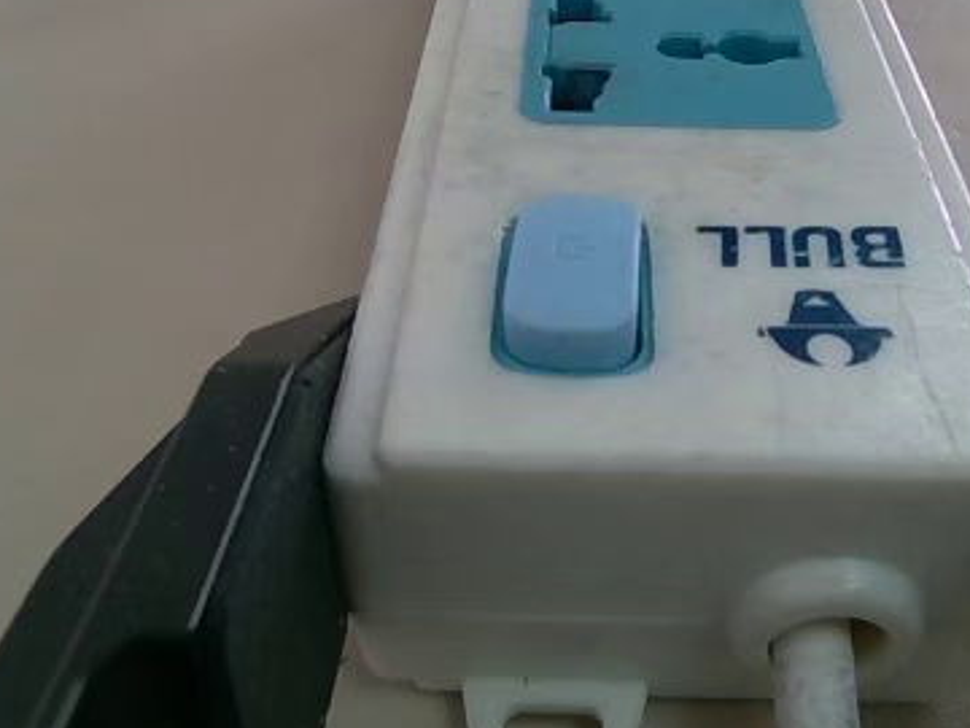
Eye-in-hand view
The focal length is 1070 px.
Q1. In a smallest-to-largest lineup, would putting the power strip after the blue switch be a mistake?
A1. No

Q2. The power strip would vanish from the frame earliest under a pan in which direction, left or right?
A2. Left

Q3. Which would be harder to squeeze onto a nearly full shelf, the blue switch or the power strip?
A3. The power strip

